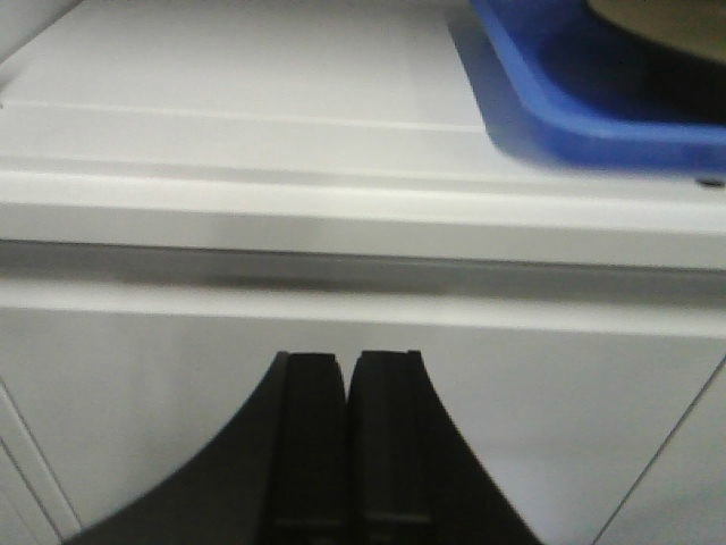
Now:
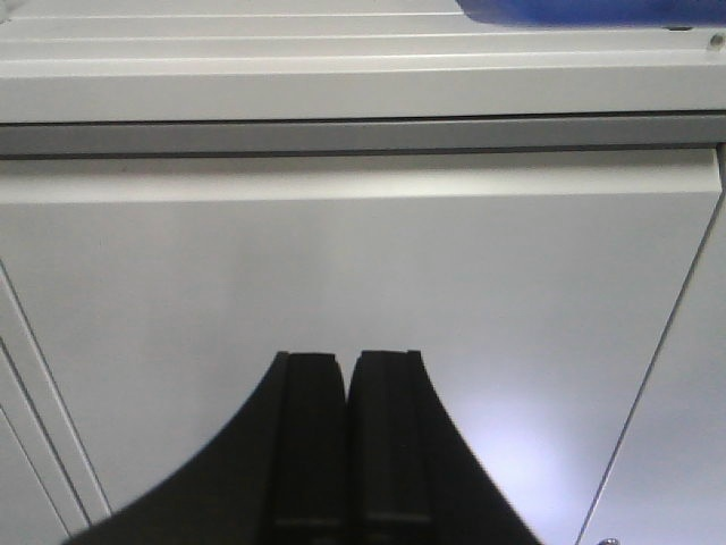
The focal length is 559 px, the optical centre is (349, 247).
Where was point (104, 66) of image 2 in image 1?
[101, 187]
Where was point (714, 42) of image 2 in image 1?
out of view
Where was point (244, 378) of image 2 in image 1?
hidden
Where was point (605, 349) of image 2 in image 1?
[596, 457]
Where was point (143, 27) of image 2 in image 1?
[144, 122]
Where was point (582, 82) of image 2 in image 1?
[602, 239]
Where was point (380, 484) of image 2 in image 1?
on the gripper
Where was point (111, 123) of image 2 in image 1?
[106, 242]
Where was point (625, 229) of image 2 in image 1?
[630, 363]
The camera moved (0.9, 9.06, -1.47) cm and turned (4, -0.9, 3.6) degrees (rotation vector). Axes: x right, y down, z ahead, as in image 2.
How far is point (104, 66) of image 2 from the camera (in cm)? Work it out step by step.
In image 1: (101, 187)
Lens distortion: small
With the camera's turn undone = (101, 187) rotated by (-4, 0.9, -3.6) degrees = (110, 242)
Disparity in y = 242 − 66 = 176 px
Pixels from centre = 242 − 247 = -5 px
Depth = (focal length × move down − pixels from centre × move ahead) / disparity = (559 × 9.06 − (-5) × (-1.47)) / 176 = (5064.54 − 7.35) / 176 = 5057.19 / 176 = 28.7 cm
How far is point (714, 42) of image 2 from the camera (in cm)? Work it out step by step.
In image 1: out of view, so can't triangulate
Estimated depth ≈ 29.3 cm
